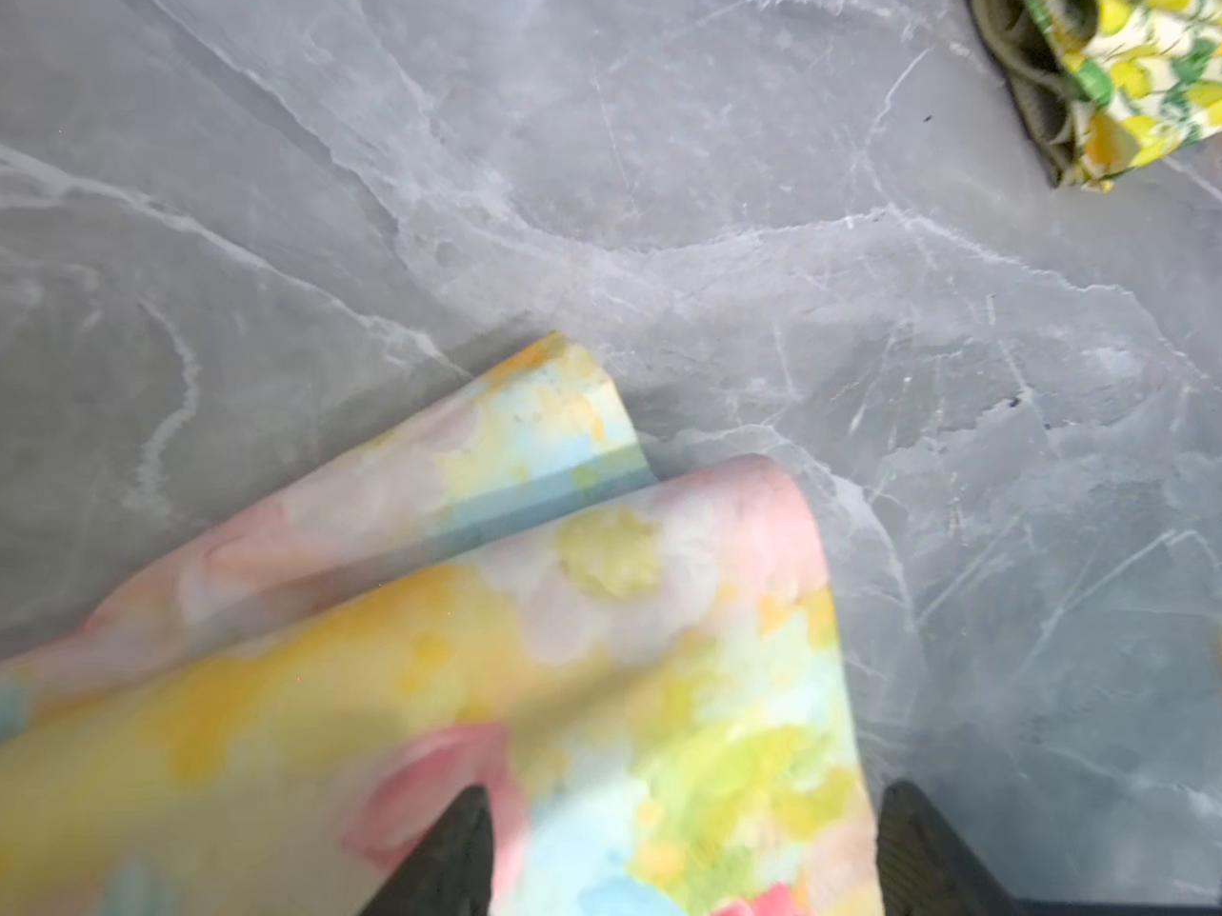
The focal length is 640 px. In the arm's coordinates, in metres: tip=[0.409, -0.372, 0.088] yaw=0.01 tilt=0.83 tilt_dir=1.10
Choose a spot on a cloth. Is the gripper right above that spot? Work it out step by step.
Cloth: pixel (114, 829)
Where the gripper would land: (605, 767)
Gap right in the image ≈ -0.079 m
Gap up in the image ≈ -0.003 m
Image right, in the arm's axes = (cos(yaw), sin(yaw)) = (cos(0.01), sin(0.01)) = (1.000, 0.010)
Image up, in the arm's axes = (-sin(yaw), cos(yaw)) = (-0.010, 1.000)
Move = gap right · image right + gap up · image up = -0.079 · (1.000, 0.010) + (-0.003) · (-0.010, 1.000) = (-0.079, -0.004) m
New position = tip + move = (0.409, -0.372) + (-0.079, -0.004) = (0.330, -0.376) m
Length of the move = √((-0.079)² + (-0.004)²) = 0.079 m
Lined up (within 0.02 m)? 0.079 ≥ 0.02, so no
